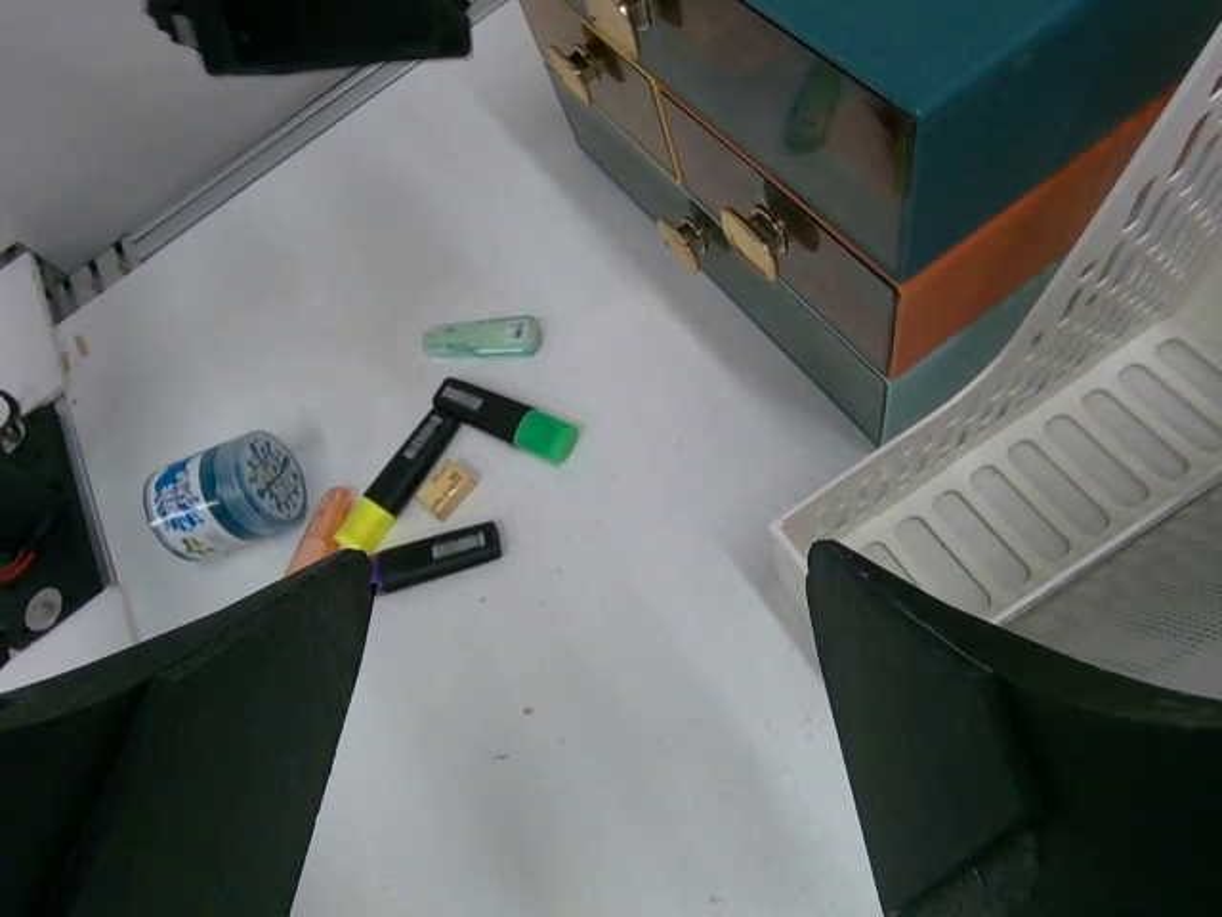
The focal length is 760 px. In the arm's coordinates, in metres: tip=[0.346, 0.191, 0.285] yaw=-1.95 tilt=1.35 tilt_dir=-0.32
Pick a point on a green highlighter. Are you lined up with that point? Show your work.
Green highlighter: pixel (516, 335)
Where the gripper would land if it went straight down: (728, 734)
Error right in the image ≈ -0.118 m
Error up in the image ≈ 0.249 m
Image right, in the arm's axes = (cos(yaw), sin(yaw)) = (cos(-1.95), sin(-1.95)) = (-0.370, -0.929)
Image up, in the arm's axes = (-sin(yaw), cos(yaw)) = (0.929, -0.370)
Move = error right × image right + error up × image up = -0.118 × (-0.370, -0.929) + 0.249 × (0.929, -0.370) = (0.275, 0.017) m
Target = tip + move = (0.346, 0.191) + (0.275, 0.017) = (0.621, 0.208) m
Length of the move = √(0.275² + 0.017²) = 0.276 m
Lined up (within 0.02 m)? 0.276 ≥ 0.02, so no
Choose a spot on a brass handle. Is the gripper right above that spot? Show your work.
Brass handle: pixel (757, 237)
Where the gripper would land if it went straight down: (728, 734)
Error right in the image ≈ 0.041 m
Error up in the image ≈ 0.189 m
Image right, in the arm's axes = (cos(yaw), sin(yaw)) = (cos(-1.95), sin(-1.95)) = (-0.370, -0.929)
Image up, in the arm's axes = (-sin(yaw), cos(yaw)) = (0.929, -0.370)
Move = error right × image right + error up × image up = 0.041 × (-0.370, -0.929) + 0.189 × (0.929, -0.370) = (0.160, -0.108) m
Target = tip + move = (0.346, 0.191) + (0.160, -0.108) = (0.506, 0.083) m
Length of the move = √(0.160² + (-0.108)²) = 0.193 m
Lined up (within 0.02 m)? 0.193 ≥ 0.02, so no
